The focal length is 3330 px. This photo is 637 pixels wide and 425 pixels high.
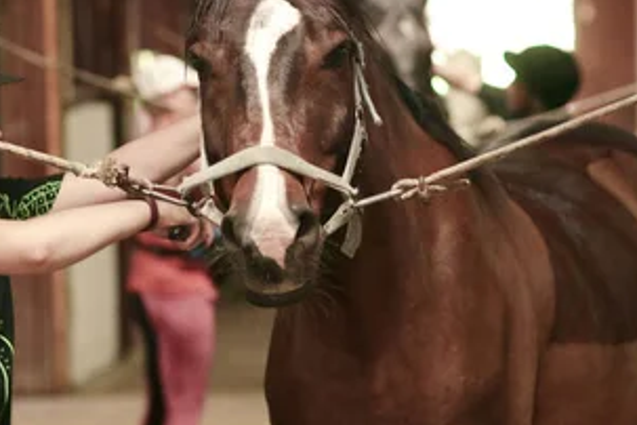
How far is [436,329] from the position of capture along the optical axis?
19.0 feet

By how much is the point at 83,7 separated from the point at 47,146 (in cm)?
337

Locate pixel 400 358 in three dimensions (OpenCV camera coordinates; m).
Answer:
(0.14, 0.25, 5.73)

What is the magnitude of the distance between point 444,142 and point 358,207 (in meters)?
0.94

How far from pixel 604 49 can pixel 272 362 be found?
4948 cm

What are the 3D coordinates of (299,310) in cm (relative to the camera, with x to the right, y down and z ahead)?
(-3, 17, 578)

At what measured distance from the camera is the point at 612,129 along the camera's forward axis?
28.1ft

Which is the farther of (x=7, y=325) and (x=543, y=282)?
(x=543, y=282)

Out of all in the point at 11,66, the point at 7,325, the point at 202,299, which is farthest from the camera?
the point at 11,66

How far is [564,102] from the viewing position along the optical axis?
10.4 metres

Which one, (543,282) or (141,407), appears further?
(141,407)

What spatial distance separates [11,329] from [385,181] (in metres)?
0.72

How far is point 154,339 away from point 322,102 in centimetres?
648

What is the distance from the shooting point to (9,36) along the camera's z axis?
17.0m

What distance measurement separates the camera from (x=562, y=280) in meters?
6.61

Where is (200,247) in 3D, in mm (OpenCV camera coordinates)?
(-218, 64, 6157)

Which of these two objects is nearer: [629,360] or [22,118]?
[629,360]

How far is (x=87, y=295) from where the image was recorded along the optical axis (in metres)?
19.2

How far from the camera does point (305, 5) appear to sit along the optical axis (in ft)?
16.9

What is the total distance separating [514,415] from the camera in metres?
6.00

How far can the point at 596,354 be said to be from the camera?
22.0 feet

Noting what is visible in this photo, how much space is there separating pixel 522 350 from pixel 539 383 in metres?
0.29

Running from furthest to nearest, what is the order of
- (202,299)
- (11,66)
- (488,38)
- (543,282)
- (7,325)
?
(488,38) > (11,66) > (202,299) > (543,282) > (7,325)
